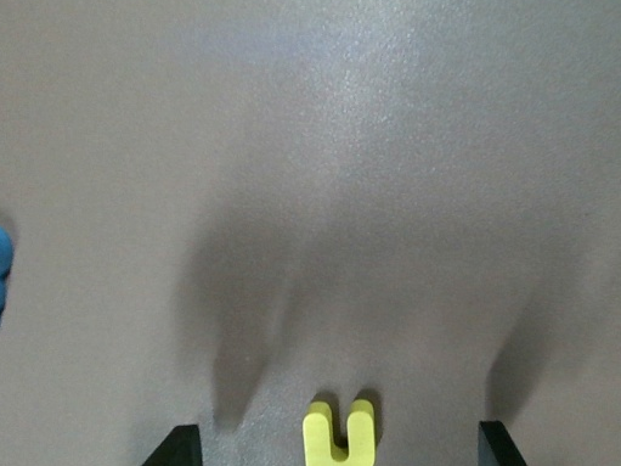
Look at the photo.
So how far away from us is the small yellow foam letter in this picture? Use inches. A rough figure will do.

6

